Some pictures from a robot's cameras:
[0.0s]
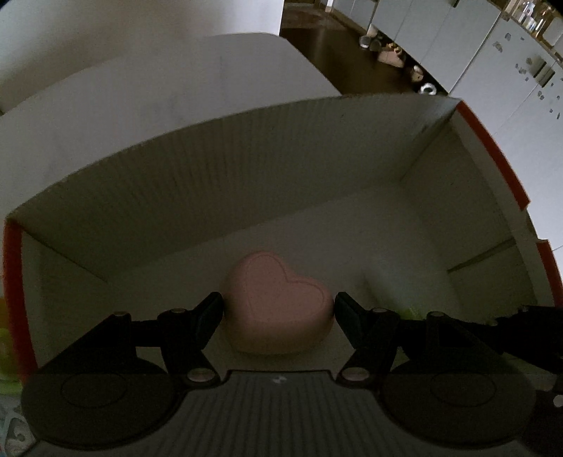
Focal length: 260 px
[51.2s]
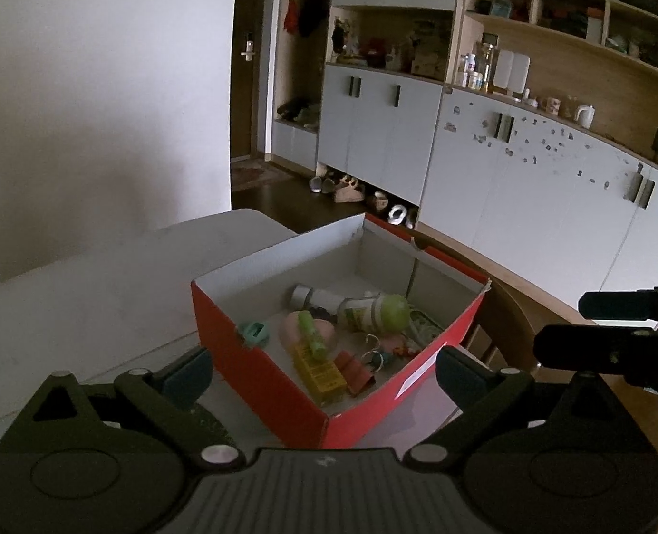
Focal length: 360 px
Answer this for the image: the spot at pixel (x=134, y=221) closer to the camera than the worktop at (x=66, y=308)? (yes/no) No.
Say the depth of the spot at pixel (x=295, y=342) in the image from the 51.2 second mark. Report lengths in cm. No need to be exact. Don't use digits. Forty centimetres.
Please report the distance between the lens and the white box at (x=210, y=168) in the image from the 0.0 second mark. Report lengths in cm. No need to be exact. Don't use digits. Twelve centimetres.
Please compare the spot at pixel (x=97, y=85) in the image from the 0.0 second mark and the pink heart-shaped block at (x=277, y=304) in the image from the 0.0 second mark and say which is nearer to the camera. The pink heart-shaped block at (x=277, y=304) in the image from the 0.0 second mark.
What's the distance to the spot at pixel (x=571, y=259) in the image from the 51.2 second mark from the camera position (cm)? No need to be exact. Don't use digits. One hundred fifty-seven centimetres.
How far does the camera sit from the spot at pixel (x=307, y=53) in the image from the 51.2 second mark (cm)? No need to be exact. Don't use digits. Two hundred seventy-three centimetres.
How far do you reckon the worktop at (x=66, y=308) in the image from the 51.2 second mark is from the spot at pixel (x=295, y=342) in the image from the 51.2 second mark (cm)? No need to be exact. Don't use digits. Thirty-five centimetres.
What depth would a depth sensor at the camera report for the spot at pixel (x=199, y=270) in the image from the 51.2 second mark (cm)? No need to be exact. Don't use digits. Fifty-four centimetres.
